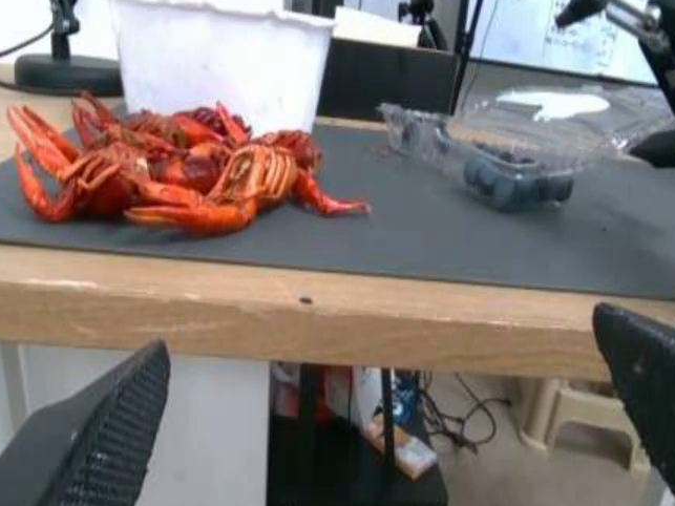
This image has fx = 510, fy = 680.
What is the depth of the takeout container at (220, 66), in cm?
47.0
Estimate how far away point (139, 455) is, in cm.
10.0
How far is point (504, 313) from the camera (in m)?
0.24
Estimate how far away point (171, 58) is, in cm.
43.6
